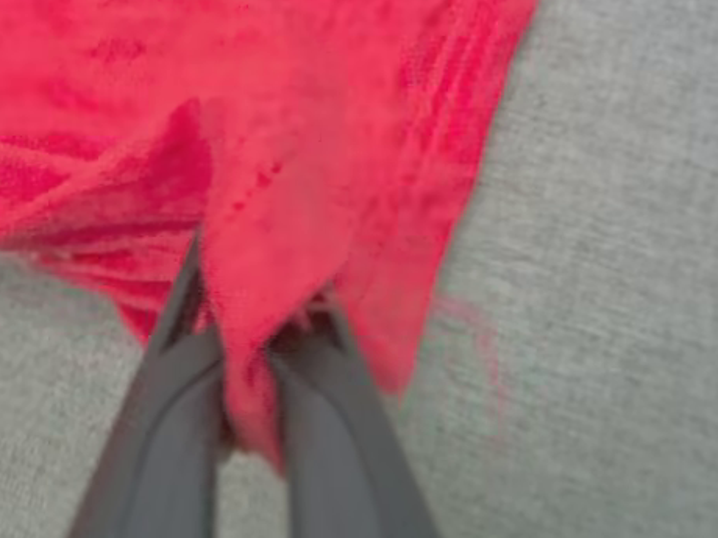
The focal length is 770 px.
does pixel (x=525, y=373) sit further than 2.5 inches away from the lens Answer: Yes.
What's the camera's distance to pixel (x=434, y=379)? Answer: About 6.3 inches.
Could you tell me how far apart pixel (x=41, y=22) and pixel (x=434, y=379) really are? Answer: About 4.8 inches.
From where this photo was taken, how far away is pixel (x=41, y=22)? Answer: About 6.8 inches.
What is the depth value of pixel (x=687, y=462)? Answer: About 6.2 inches.
